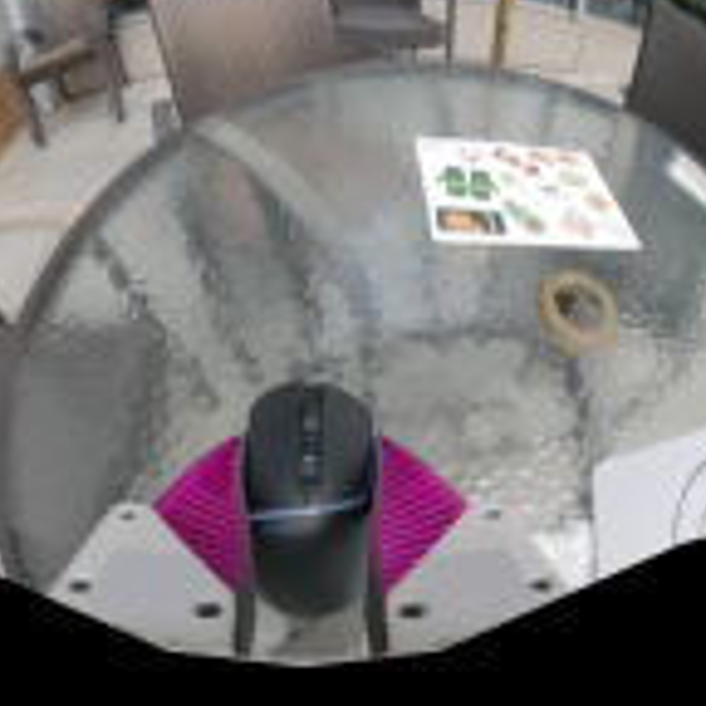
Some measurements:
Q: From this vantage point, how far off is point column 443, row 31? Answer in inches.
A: 58.1 inches.
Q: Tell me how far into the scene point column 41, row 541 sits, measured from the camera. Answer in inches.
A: 8.2 inches.
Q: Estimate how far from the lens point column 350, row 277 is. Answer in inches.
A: 12.6 inches.
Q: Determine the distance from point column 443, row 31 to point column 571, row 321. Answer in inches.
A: 71.8 inches.
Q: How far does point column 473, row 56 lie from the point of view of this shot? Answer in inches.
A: 86.8 inches.
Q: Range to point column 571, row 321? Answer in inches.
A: 11.7 inches.
